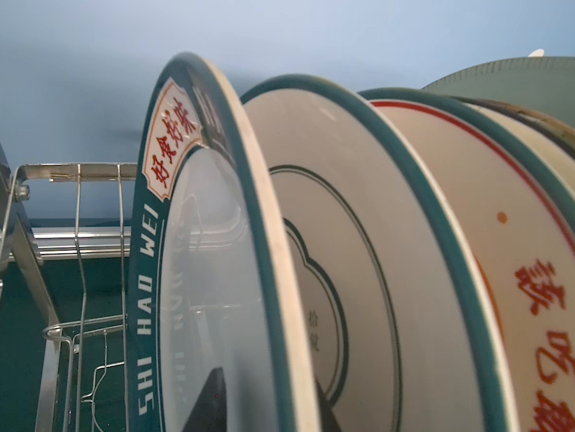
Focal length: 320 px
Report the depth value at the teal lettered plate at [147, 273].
7.1 in

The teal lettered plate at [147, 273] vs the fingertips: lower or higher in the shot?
Higher

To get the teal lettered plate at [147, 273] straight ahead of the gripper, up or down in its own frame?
Down

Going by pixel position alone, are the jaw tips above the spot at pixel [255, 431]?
Yes

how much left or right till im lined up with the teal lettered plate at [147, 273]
Left 2.4 in

